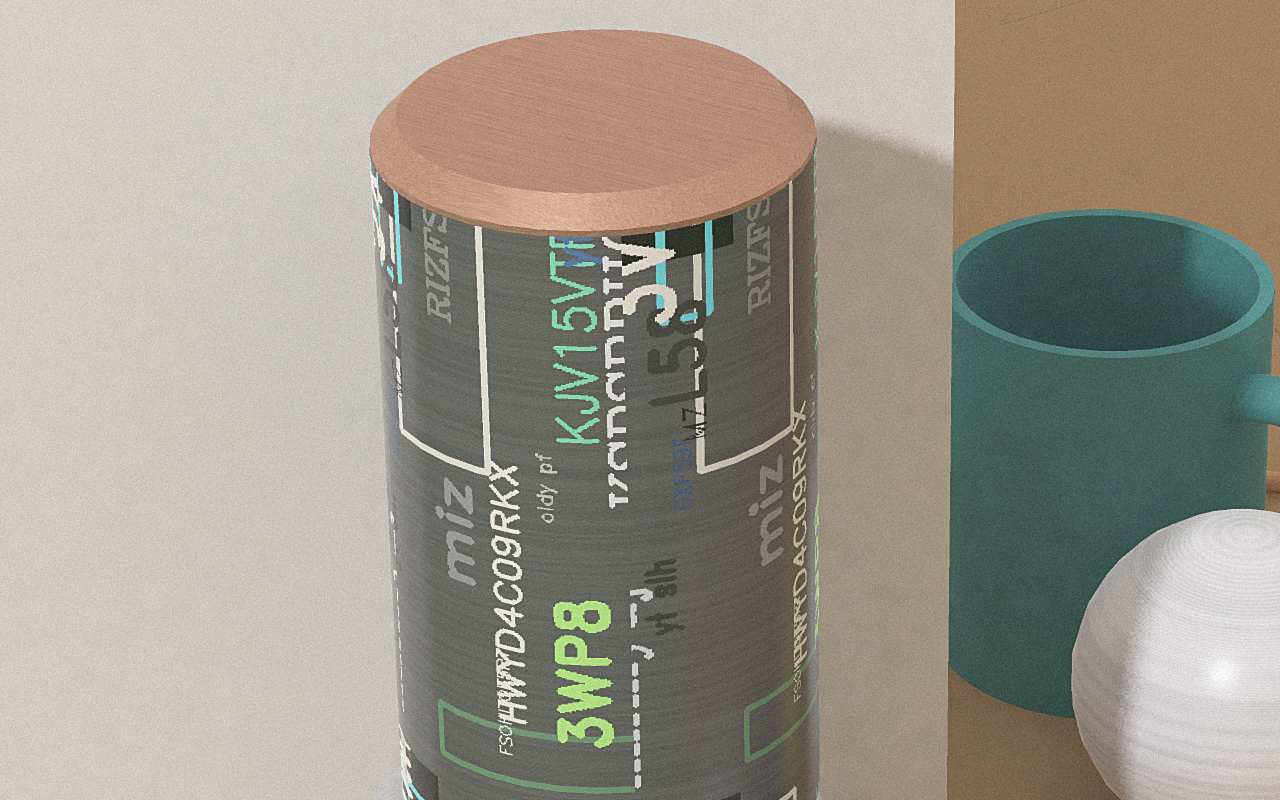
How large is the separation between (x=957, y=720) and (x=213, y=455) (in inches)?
10.00

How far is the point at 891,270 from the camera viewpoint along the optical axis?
0.851m

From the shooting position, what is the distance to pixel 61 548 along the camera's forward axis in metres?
0.785

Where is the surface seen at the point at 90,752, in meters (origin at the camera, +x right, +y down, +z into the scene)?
(-0.091, 0.059, 0.804)

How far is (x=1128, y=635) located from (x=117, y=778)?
21.6cm

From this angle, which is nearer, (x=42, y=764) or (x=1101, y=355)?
(x=42, y=764)

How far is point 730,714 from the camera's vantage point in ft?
2.399

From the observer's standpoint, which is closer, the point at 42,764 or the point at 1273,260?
the point at 42,764

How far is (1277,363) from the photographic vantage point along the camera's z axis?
113.7 cm

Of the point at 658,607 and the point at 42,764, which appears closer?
the point at 658,607

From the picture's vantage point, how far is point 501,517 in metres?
0.712

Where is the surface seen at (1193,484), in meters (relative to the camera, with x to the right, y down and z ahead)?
(0.112, 0.017, 0.977)

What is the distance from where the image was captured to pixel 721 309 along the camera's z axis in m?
0.699

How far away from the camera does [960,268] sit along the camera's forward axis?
39.31 inches

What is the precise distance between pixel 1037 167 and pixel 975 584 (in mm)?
256

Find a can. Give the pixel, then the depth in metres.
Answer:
(601, 421), 0.701 metres

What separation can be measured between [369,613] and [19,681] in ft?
0.211

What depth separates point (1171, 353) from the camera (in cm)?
96.1
